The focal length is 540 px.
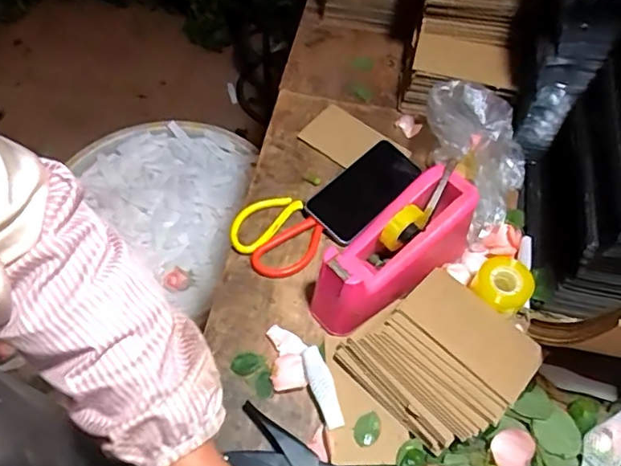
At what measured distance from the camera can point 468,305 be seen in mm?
586

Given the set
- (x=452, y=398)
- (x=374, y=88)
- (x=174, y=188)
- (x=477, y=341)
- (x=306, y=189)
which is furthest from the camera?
(x=174, y=188)

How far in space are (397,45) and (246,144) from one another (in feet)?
1.662

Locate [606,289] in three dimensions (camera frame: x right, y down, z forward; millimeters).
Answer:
(318, 61, 571)

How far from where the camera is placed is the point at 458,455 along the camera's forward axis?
535 mm

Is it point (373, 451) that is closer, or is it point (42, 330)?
point (42, 330)

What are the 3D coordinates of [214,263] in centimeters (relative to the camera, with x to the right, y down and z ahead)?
(-20.4, 6.4, 114.4)

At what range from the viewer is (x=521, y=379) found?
1.825 feet

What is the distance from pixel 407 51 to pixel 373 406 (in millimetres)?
531

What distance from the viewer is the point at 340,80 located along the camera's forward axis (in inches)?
31.94

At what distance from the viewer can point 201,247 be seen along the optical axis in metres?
1.147

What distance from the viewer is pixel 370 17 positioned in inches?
32.92

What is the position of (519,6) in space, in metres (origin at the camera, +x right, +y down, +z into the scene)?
(0.281, -0.304, 0.727)

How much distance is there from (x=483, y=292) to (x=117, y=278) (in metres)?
0.387

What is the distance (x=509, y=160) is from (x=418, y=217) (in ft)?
0.706

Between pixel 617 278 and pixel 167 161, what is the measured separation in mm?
991

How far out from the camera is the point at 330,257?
542mm

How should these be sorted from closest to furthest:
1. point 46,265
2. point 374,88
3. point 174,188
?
point 46,265 → point 374,88 → point 174,188

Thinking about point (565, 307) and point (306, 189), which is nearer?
point (565, 307)

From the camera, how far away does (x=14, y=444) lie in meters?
0.367

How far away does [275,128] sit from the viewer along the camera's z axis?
74.5cm

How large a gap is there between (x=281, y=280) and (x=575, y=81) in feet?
1.352

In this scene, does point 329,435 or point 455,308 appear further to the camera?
point 455,308
